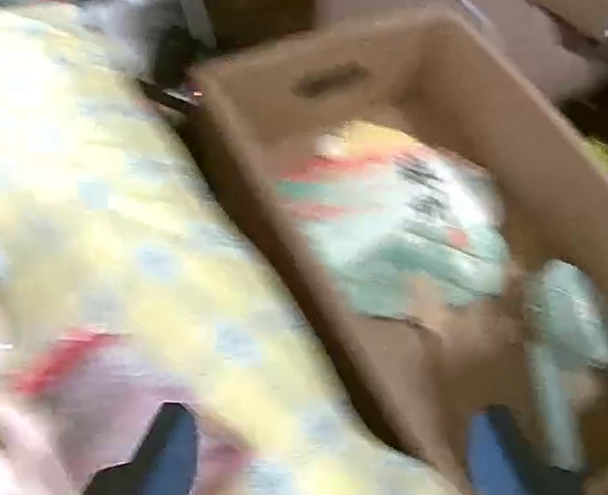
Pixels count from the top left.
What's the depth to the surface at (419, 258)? Approx. 18.1 inches
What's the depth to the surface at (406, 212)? Approx. 19.1 inches
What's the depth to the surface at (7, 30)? Approx. 12.1 inches
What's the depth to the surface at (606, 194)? Approx. 15.5 inches
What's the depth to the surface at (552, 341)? Approx. 15.4 inches
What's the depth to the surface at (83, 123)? Approx. 10.6 inches
